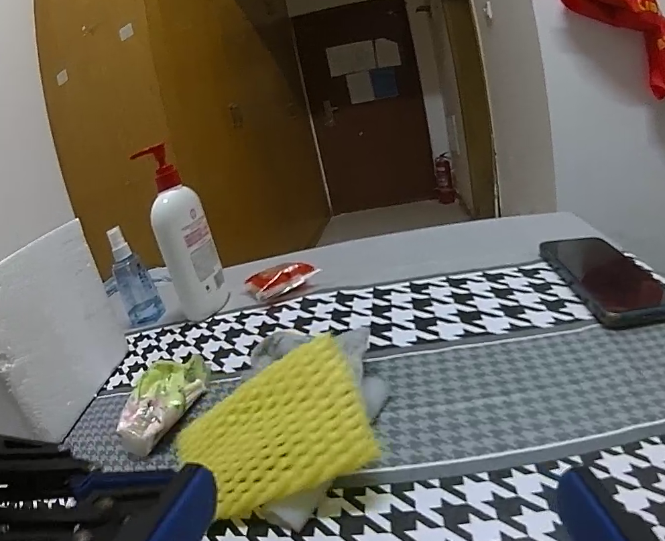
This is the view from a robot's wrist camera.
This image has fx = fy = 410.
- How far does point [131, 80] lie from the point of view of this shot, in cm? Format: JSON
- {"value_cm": 132.5}
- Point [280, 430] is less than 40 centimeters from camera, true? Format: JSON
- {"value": true}
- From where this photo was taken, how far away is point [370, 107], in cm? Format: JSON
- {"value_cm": 363.3}
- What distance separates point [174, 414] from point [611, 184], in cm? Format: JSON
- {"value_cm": 139.6}
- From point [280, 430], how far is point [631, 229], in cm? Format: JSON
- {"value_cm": 145.1}
